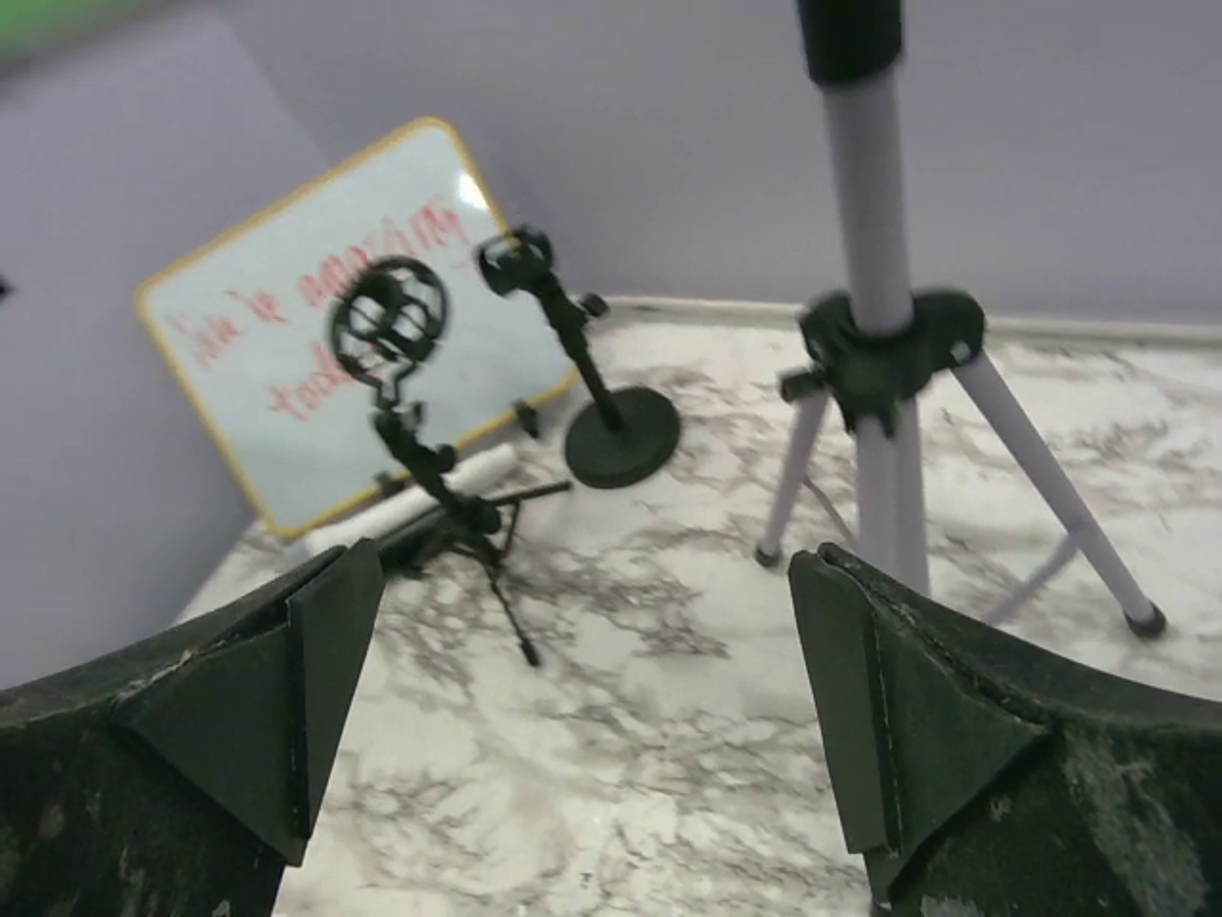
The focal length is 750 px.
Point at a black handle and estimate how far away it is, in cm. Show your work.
Pixel: (850, 37)
Edge pixels: (804, 43), (902, 43)
Size in the image = 902 - 804 = 98 px
True size: about 2.4 cm
Distance from the camera = focal length * true size / size in the image = 750 * 2.4 / 98 = 18.4 cm
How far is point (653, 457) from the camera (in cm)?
64.9
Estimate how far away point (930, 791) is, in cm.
8.6
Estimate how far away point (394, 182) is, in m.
0.689
